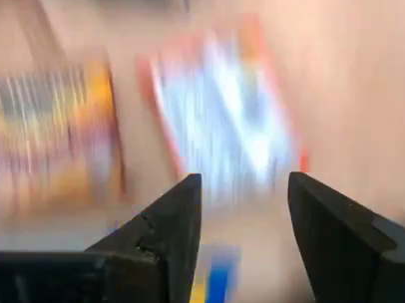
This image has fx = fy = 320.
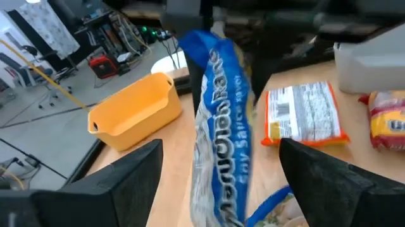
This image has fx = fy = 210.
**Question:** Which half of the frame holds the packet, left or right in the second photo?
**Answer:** right

